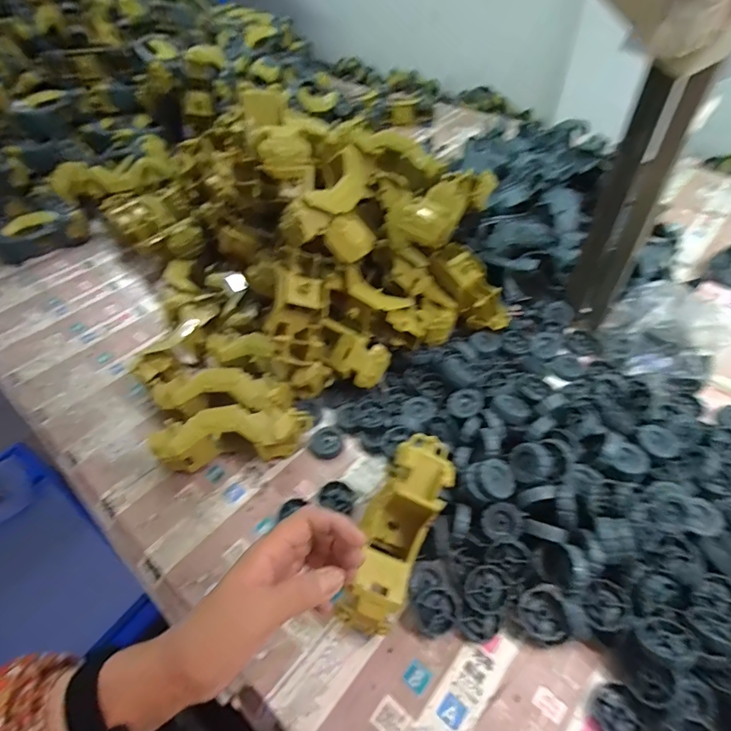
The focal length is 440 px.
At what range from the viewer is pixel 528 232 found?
0.61 m

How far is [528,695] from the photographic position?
36.5 cm

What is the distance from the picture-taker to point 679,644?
0.34 metres

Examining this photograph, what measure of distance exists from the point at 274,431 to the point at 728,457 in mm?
496

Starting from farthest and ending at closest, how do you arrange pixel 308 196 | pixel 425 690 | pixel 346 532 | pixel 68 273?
pixel 68 273, pixel 308 196, pixel 425 690, pixel 346 532

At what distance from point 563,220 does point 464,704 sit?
0.60 meters

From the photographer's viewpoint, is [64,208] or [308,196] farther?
[64,208]

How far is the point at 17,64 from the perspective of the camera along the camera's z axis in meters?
1.01

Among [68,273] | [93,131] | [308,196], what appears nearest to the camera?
[308,196]

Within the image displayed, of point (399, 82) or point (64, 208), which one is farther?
point (399, 82)

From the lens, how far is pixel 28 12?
0.97m

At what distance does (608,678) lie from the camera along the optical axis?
369 millimetres

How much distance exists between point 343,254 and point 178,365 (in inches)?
10.55

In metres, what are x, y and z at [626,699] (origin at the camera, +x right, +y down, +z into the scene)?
(0.213, 0.272, 0.352)

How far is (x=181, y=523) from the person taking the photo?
48.5cm

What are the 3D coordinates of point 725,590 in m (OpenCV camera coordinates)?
(0.320, 0.200, 0.380)

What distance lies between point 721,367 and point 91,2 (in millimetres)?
1524

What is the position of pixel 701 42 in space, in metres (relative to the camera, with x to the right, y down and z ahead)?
(0.222, -0.214, 0.285)

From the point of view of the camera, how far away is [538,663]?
0.38 metres

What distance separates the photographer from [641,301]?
56.4 centimetres

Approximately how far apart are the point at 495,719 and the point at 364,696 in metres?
0.11

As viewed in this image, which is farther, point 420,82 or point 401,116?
point 420,82

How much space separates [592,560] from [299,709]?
0.28 m
